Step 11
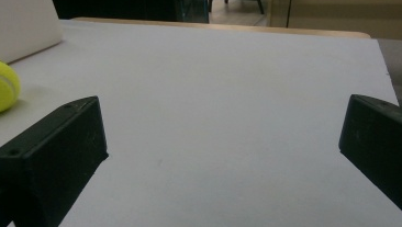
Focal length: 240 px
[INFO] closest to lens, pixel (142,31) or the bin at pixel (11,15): the bin at pixel (11,15)
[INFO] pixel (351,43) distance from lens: 34 centimeters
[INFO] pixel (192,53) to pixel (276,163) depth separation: 20 centimeters
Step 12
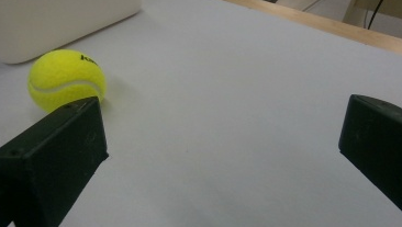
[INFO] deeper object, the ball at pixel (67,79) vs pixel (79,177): the ball at pixel (67,79)
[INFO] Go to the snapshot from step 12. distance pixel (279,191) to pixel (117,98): 19 centimeters
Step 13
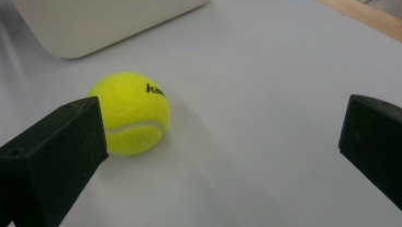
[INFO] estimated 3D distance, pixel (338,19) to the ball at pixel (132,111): 33 centimeters
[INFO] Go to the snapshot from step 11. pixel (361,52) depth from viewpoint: 31 centimeters
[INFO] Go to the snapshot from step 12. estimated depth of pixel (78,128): 8 centimeters
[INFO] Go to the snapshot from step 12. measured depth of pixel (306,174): 20 centimeters
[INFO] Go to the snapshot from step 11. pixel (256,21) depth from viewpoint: 259 centimeters
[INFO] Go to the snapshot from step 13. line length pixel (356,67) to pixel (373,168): 25 centimeters
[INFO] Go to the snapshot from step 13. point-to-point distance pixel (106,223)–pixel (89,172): 12 centimeters
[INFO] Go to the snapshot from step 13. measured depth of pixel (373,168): 8 centimeters
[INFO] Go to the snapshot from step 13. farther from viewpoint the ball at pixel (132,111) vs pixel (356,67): pixel (356,67)
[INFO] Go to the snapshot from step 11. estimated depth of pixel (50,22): 44 centimeters
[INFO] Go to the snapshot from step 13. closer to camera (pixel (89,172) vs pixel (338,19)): pixel (89,172)
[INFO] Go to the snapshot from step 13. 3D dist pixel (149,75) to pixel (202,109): 8 centimeters
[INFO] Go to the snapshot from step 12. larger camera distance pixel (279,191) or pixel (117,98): pixel (117,98)
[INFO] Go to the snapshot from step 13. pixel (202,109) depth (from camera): 24 centimeters
